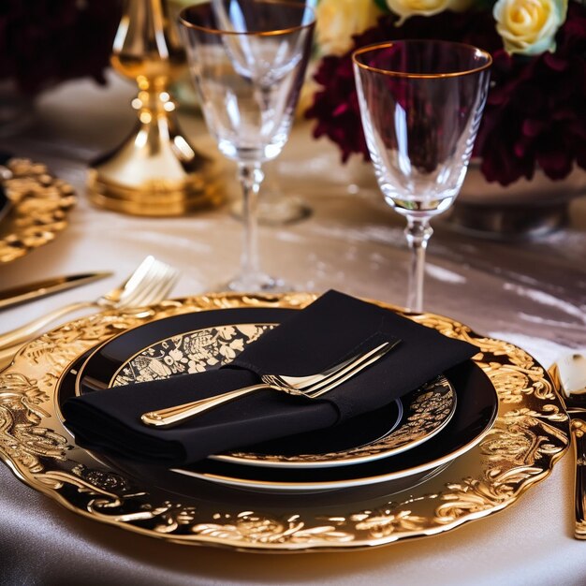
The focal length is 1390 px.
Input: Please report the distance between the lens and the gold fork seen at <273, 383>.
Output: 0.785 m
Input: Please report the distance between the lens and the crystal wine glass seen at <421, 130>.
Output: 0.903 m
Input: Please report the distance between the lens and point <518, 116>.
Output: 1.068 m
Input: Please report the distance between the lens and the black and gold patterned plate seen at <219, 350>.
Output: 0.856 m
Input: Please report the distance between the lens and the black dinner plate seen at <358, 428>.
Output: 0.775 m
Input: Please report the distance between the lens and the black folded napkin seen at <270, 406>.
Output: 0.767 m
